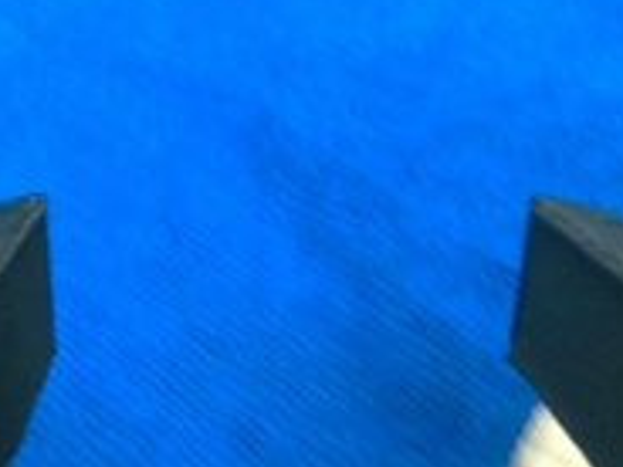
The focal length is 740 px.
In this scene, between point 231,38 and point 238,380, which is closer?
point 238,380

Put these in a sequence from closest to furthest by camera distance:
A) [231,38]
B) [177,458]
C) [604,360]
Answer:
[604,360] → [177,458] → [231,38]

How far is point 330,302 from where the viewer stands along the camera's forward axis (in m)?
0.140

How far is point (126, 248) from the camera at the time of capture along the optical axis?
14.3 centimetres

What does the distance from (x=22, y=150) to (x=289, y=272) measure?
6.5 cm

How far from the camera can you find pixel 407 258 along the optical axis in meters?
0.144

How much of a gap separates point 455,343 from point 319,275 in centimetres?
2.7

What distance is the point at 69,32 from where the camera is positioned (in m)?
0.172

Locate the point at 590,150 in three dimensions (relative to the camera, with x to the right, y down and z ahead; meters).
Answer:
(0.056, -0.017, 0.157)

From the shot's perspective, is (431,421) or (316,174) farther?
(316,174)

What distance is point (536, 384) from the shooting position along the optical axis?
9.8 centimetres

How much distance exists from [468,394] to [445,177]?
0.044 meters

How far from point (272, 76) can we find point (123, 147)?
0.123 ft

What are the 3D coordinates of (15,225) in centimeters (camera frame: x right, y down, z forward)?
(-3.6, -0.1, 8.5)

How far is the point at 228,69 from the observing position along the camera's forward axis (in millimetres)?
167

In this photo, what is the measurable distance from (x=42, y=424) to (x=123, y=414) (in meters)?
0.015

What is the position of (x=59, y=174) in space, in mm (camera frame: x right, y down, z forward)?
(-54, -13, 151)

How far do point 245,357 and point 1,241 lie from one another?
0.062 metres

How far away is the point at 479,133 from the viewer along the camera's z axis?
0.159m

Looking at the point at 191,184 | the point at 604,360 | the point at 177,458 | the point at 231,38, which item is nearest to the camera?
the point at 604,360

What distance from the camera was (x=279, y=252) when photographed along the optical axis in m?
0.144

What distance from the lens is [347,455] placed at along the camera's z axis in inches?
4.96

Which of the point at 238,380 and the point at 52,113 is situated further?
the point at 52,113
